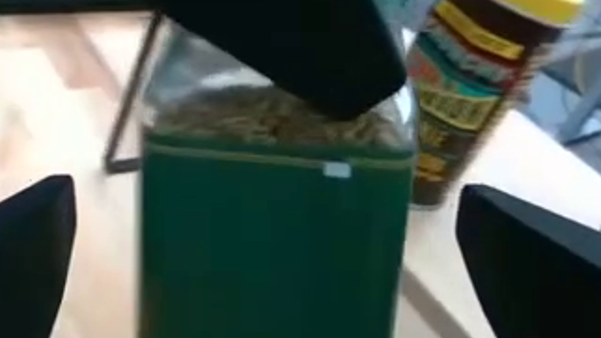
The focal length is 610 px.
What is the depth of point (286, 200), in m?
0.094
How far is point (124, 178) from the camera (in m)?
0.447
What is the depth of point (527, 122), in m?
0.383
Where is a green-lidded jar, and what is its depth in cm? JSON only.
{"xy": [275, 183], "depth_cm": 9.4}
